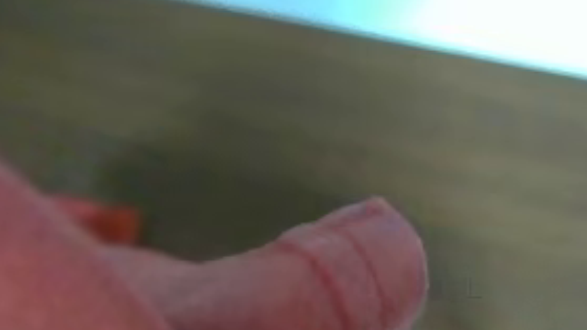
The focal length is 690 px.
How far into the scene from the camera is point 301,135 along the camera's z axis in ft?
1.804

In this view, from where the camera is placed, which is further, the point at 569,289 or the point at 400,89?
the point at 400,89

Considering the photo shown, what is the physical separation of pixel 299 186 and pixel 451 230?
0.118m

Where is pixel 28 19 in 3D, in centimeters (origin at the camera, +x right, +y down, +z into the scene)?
(-26.3, -14.4, 66.5)

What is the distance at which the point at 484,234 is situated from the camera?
0.487 metres

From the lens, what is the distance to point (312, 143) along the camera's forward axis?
0.544 metres

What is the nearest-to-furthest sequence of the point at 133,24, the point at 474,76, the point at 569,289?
the point at 569,289
the point at 474,76
the point at 133,24

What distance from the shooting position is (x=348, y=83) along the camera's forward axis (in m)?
0.562

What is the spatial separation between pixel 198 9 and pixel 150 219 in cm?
20.8

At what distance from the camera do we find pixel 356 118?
0.547 metres

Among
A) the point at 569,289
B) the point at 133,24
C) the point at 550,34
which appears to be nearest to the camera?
the point at 569,289

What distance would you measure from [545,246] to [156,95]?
1.105 ft

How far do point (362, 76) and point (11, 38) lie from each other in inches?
13.78

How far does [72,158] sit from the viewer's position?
58.2 cm

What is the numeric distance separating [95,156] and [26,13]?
7.79 inches

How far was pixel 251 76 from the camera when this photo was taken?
1.916 feet

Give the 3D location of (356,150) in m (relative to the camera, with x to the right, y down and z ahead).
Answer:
(0.049, -0.012, 0.535)

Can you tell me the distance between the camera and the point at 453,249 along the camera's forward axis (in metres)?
0.487

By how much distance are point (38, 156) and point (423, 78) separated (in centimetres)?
33.3

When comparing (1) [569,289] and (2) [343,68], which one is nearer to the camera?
(1) [569,289]

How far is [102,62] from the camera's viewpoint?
624 millimetres

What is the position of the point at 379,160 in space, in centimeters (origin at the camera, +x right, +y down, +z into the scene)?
(6.6, -0.4, 52.6)

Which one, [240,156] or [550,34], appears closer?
[550,34]
